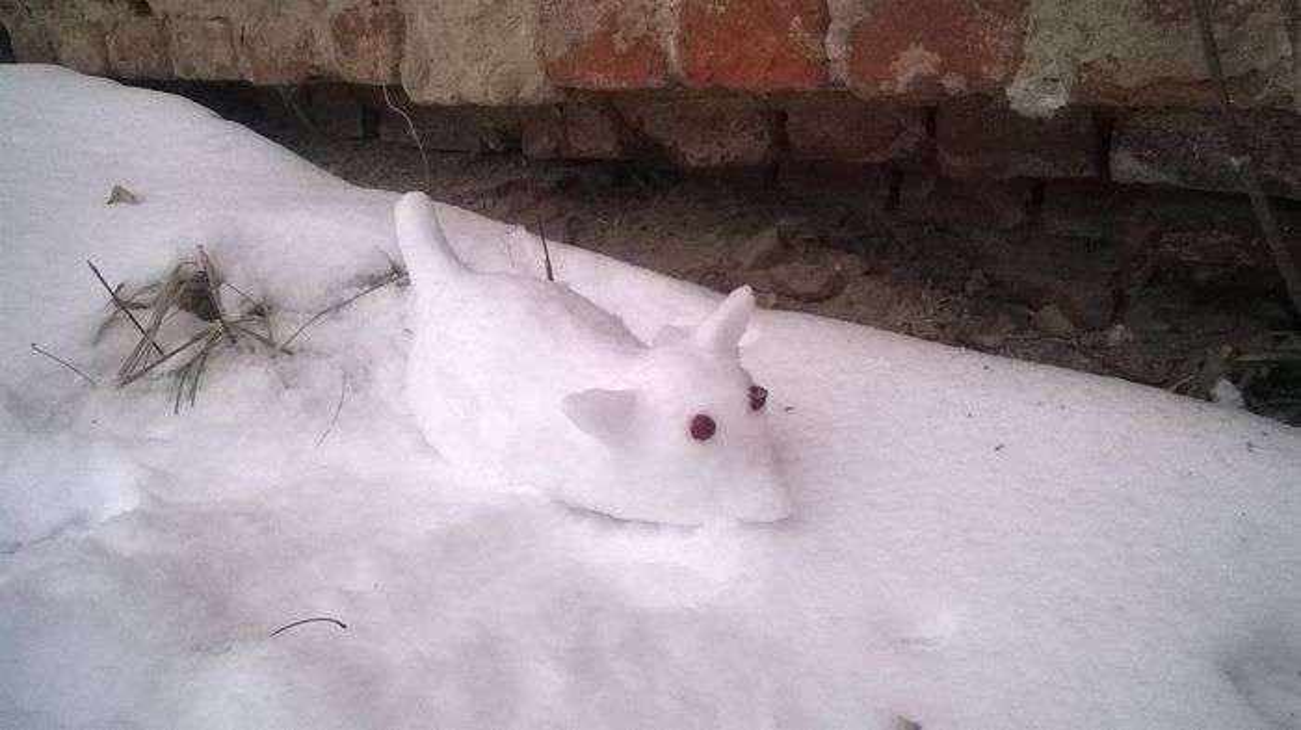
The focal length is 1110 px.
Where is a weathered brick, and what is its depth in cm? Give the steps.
Position in the image: (1013, 142)
Endpoints: (935, 136), (1097, 149)
Apparent span = sqrt((1097 - 935)^2 + (149 - 136)^2) = 163 px
Real span: about 13.1 cm
Depth = focal length * real span / apparent span = 1110 * 13.1 / 163 = 89.2 cm
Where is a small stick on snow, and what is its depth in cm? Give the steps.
Position in the image: (337, 309)
Endpoints: (281, 342), (396, 273)
Apparent span = sqrt((396 - 281)^2 + (342 - 273)^2) = 134 px
Real span: about 11.0 cm
Depth = focal length * real span / apparent span = 1110 * 11.0 / 134 = 91.1 cm
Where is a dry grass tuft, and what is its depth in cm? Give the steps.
Position in the image: (209, 314)
Endpoints: (97, 337), (398, 277)
Apparent span = sqrt((398 - 97)^2 + (337 - 277)^2) = 307 px
Real span: about 24.0 cm
Depth = focal length * real span / apparent span = 1110 * 24.0 / 307 = 86.8 cm
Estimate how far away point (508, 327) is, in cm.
71.2
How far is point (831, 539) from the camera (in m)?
0.654
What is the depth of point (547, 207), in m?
1.168
